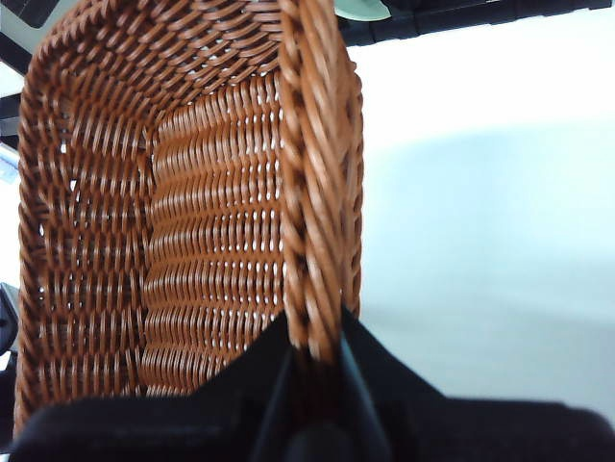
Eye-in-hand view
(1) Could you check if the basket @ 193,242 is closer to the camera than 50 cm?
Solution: yes
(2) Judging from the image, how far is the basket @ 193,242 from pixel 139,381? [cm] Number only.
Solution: 8.7
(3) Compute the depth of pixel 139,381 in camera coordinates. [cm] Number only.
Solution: 24.5
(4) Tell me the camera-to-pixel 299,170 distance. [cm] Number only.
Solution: 11.1
